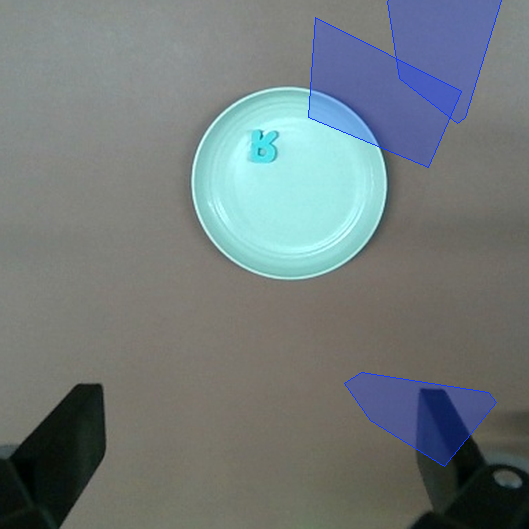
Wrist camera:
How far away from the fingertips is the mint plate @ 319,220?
0.413 m
